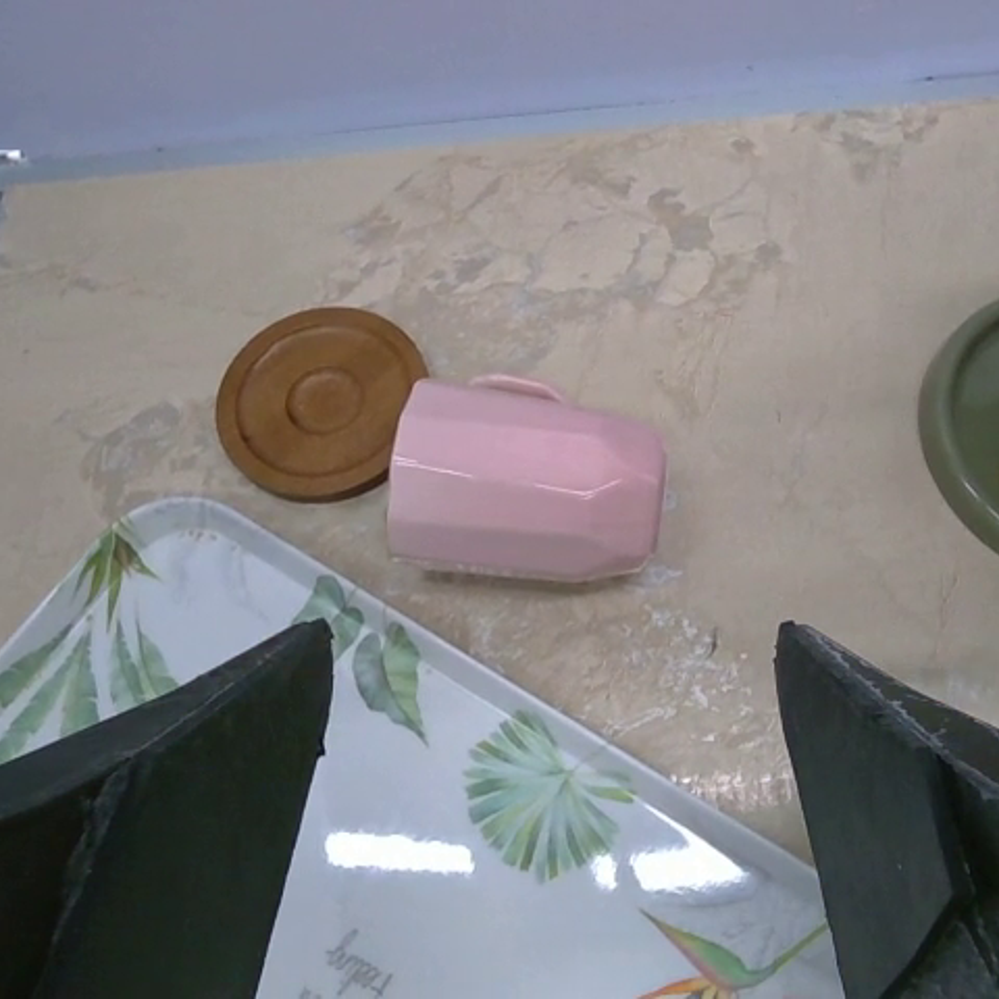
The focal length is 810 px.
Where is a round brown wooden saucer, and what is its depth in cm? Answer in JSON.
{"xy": [313, 396], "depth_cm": 41.9}
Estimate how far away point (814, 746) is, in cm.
12.4
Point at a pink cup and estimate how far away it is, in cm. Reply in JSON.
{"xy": [515, 479], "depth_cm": 32.5}
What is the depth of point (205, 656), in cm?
37.0
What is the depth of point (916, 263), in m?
0.458
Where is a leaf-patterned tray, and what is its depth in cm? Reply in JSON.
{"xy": [488, 852], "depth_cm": 33.8}
